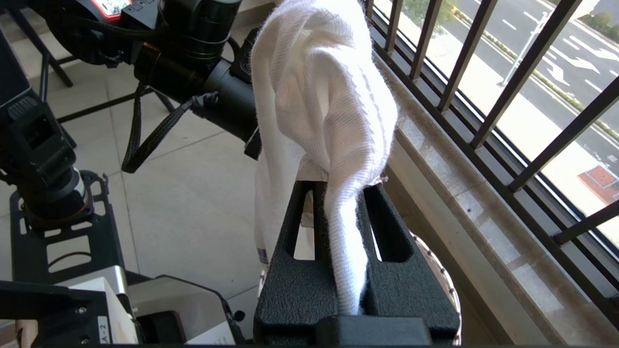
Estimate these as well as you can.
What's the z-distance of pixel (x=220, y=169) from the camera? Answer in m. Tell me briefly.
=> Maybe 1.19 m.
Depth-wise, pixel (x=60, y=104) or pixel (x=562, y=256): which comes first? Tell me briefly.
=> Pixel (x=562, y=256) is closest.
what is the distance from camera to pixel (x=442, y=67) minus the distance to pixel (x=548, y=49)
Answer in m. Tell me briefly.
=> Just about 0.30 m.
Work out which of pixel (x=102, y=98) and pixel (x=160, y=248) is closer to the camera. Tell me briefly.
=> That's pixel (x=160, y=248).
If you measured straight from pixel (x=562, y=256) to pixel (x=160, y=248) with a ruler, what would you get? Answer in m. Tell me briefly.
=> The distance is about 1.07 m.
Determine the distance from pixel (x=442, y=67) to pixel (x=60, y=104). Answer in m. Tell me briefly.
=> 1.56 m or so.
